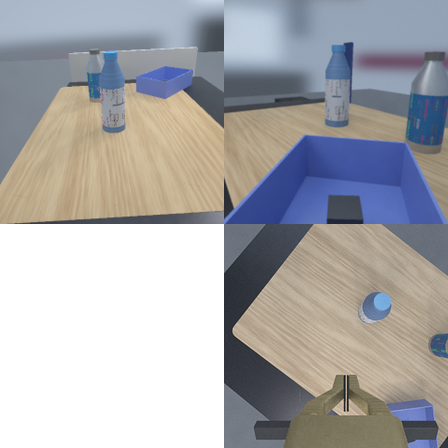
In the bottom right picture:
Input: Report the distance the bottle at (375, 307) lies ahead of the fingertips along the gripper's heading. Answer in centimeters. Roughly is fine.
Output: approx. 25 cm
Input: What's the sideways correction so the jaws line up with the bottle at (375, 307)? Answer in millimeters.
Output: right: 51 mm
